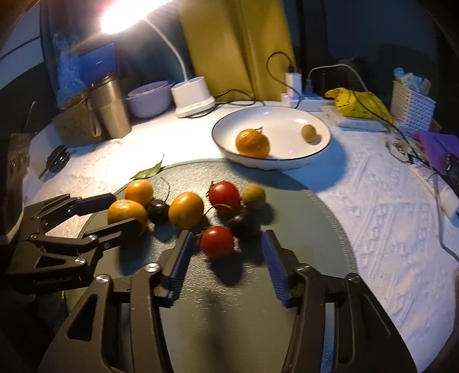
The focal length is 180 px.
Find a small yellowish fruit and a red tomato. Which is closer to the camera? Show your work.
Small yellowish fruit: pixel (308, 132), depth ≈ 23.3 cm
Red tomato: pixel (217, 242), depth ≈ 13.0 cm
Depths: 13.0 < 23.3
Answer: red tomato
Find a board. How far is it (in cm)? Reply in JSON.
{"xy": [229, 330], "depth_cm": 9.7}
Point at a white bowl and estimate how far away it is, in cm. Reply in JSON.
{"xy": [287, 163], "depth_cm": 18.8}
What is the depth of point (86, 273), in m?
0.07
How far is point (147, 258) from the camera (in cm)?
14.9
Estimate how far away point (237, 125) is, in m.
0.30
